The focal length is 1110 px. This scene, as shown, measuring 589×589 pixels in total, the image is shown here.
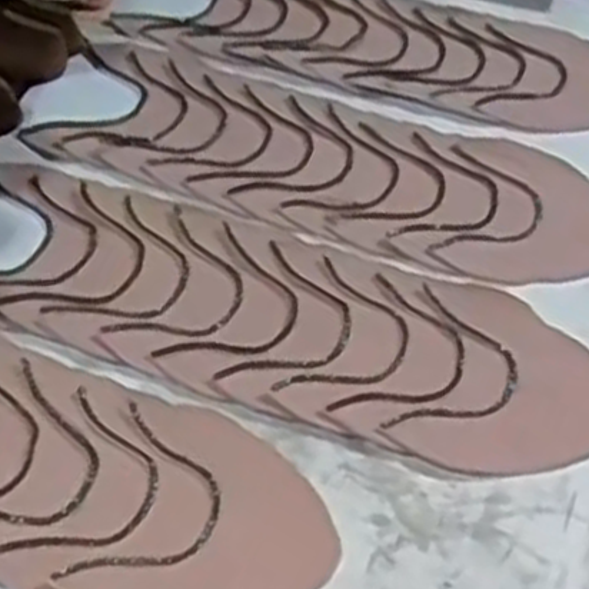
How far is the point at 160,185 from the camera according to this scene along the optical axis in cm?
95.3

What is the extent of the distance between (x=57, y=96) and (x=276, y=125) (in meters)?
0.21

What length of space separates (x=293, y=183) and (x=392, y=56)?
221 millimetres

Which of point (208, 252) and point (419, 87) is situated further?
point (419, 87)

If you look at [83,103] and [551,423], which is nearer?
[551,423]

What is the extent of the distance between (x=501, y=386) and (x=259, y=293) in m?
0.20

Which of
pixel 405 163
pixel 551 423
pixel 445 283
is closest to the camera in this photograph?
pixel 551 423

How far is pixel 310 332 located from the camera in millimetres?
854

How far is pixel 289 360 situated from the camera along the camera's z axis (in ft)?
2.75

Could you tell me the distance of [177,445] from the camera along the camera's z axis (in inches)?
31.07

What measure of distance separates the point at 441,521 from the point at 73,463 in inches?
9.94

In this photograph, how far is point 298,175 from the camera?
95.7 centimetres

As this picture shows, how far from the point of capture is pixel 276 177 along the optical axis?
3.131 feet

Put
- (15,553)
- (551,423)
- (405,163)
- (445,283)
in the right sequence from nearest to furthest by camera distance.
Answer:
(15,553)
(551,423)
(445,283)
(405,163)

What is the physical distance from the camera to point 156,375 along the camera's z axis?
32.62 inches

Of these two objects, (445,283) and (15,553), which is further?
(445,283)

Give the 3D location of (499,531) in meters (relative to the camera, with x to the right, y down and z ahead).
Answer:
(0.138, 0.158, 0.754)

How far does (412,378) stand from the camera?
82.4cm

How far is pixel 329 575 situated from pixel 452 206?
1.162 ft

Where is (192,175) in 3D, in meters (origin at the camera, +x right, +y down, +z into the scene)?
(-0.089, -0.104, 0.964)

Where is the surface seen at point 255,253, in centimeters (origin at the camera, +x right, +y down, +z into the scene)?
(-3.2, -3.3, 90.6)

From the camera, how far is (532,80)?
1060 millimetres

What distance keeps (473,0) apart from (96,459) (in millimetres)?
646
